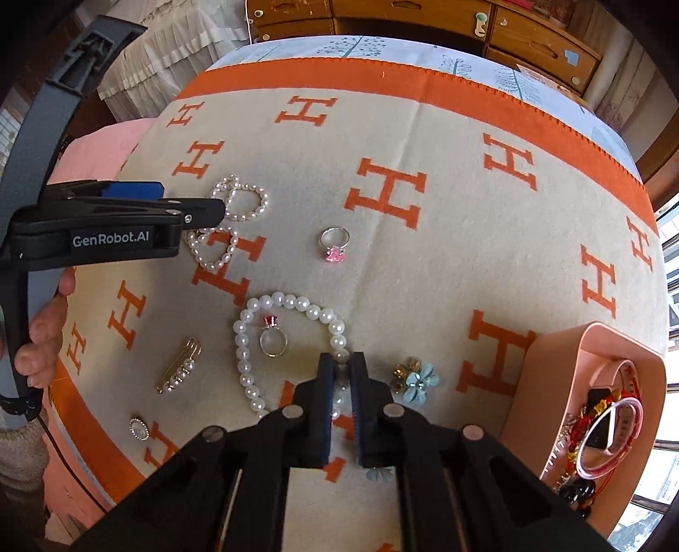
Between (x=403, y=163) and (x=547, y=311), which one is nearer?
(x=547, y=311)

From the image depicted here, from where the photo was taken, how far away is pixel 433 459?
0.173ft

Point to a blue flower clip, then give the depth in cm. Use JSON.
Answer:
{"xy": [413, 380], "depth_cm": 11.0}

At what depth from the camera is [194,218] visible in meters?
0.129

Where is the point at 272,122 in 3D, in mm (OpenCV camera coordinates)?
(-59, -147, 184)

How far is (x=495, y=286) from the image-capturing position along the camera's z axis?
13.0cm

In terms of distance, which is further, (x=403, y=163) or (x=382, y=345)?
(x=403, y=163)

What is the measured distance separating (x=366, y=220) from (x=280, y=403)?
115mm

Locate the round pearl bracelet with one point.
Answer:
[251, 335]

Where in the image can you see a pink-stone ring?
(335, 244)

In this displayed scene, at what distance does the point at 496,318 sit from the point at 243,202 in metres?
0.177

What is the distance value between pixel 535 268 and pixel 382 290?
101 mm

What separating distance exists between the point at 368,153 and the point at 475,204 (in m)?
0.080

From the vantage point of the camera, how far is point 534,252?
0.429 feet

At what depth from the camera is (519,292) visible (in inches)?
4.98

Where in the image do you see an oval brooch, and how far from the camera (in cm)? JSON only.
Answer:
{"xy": [139, 428], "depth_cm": 13.3}

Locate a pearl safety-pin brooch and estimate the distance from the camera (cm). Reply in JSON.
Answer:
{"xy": [180, 364], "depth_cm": 13.9}

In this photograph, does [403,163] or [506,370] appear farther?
[403,163]

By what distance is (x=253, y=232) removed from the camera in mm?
157

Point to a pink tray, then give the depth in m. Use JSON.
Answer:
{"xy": [547, 374], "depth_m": 0.090}

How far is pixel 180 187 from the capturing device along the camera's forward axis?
180 mm

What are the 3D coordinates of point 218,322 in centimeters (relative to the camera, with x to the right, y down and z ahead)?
(-7.4, 1.8, 14.5)

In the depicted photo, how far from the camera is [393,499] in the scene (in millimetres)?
107
